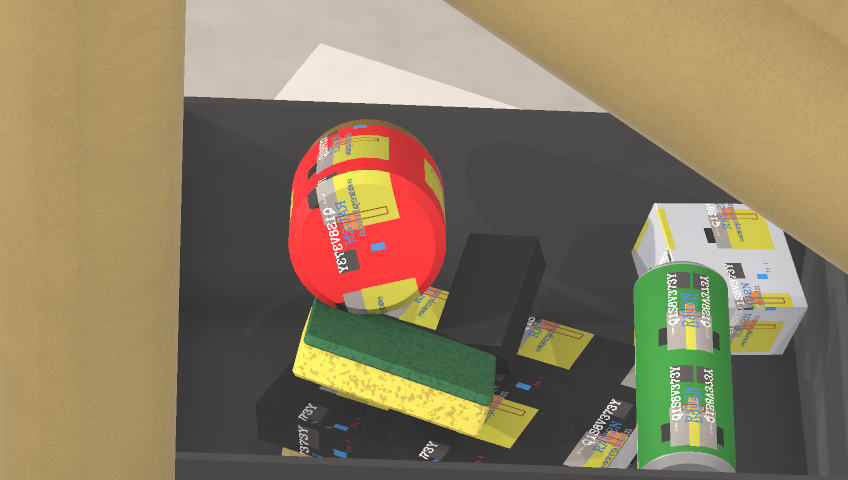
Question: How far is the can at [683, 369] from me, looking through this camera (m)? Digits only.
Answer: 1.71

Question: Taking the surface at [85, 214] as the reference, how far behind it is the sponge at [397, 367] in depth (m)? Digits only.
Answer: 0.48

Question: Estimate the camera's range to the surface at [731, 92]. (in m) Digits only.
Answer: 1.07

